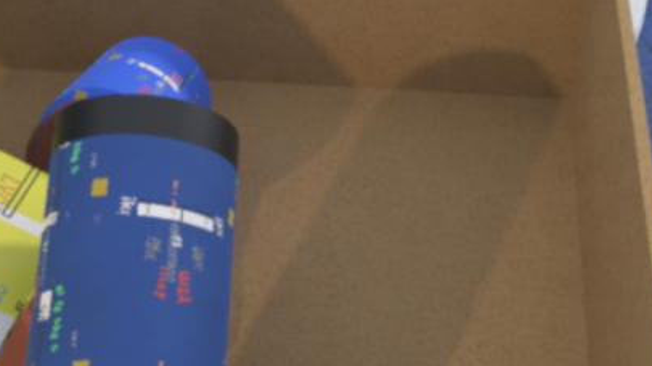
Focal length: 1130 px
[request] Does the point at (456, 170) sit beyond the 40in mark from the camera? Yes or no?
[reply] No
[request] does the point at (196, 341) sit closer to the lens than the point at (455, 20) does
Yes or no?
[reply] Yes
[request] From where this photo was taken, how far away is the point at (113, 292)? Answer in a sentence.
[reply] Relative to the camera, the point at (113, 292) sits at a depth of 14.0in.
[request] Say whether the point at (116, 256) is located less than 7.4in from the camera that shot this. Yes or no?
[reply] No
[request] depth from camera for the point at (66, 235)
Answer in a sentence.
[reply] From where the picture was taken, the point at (66, 235) is about 14.5in away.
[request] depth of the point at (280, 272)
Answer in a sentence.
[reply] The distance from the camera to the point at (280, 272) comes out to 20.1in.
